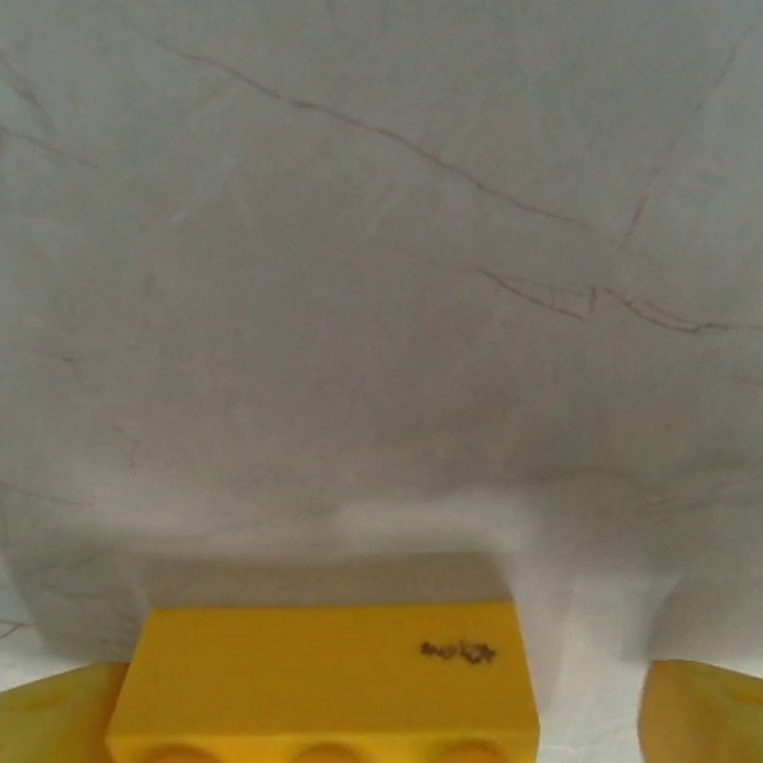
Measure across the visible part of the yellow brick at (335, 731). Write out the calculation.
Physical span ≈ 4.7 cm
Edge pixels: (110, 731), (537, 731)
Span in pixels = 537 − 110 = 427 px
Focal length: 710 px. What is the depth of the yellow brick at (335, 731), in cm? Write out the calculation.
Distance from the camera = focal length × physical span ÷ span in pixels = 710 × 4.7 ÷ 427 = 7.8 cm
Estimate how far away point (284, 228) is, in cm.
6.5
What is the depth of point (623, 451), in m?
0.079
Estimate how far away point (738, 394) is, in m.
0.074
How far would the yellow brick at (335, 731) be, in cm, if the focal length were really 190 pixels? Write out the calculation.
Distance from the camera = focal length × physical span ÷ span in pixels = 190 × 4.7 ÷ 427 = 2.1 cm
